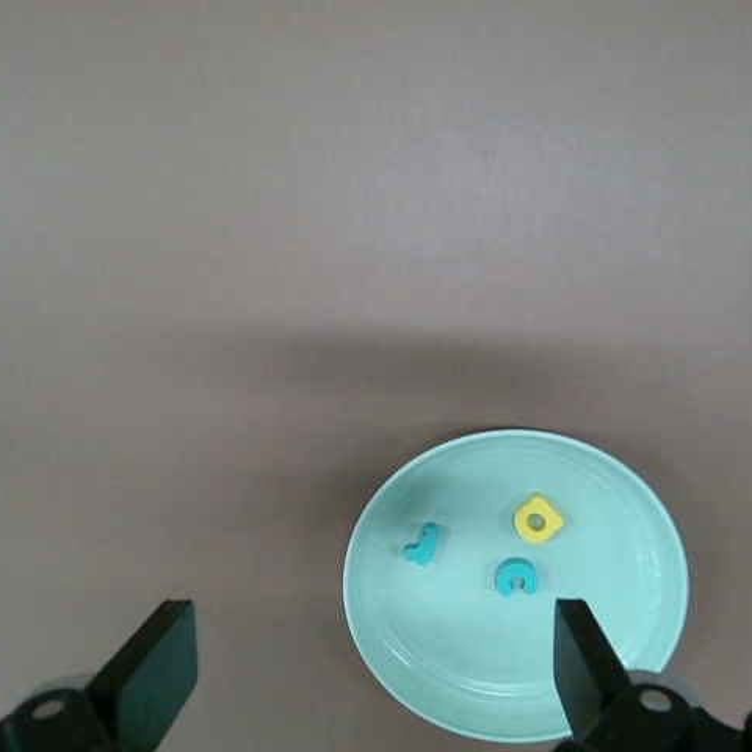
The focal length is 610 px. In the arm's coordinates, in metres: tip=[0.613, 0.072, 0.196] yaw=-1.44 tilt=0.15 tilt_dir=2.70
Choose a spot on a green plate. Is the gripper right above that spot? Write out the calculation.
Green plate: at (461, 650)
Spot straight below the gripper: (424, 417)
Gap right in the picture ≈ 0.021 m
Gap up in the picture ≈ -0.149 m
Picture right, in the arm's axes = (cos(yaw), sin(yaw)) = (cos(-1.44), sin(-1.44)) = (0.130, -0.991)
Picture up, in the arm's axes = (-sin(yaw), cos(yaw)) = (0.991, 0.130)
Move = gap right · picture right + gap up · picture up = 0.021 · (0.130, -0.991) + (-0.149) · (0.991, 0.130) = (-0.145, -0.040) m
Goal = tip + move = (0.613, 0.072) + (-0.145, -0.040) = (0.468, 0.032) m
Length of the move = √((-0.145)² + (-0.040)²) = 0.150 m
Lined up (within 0.02 m)? 0.150 ≥ 0.02, so no
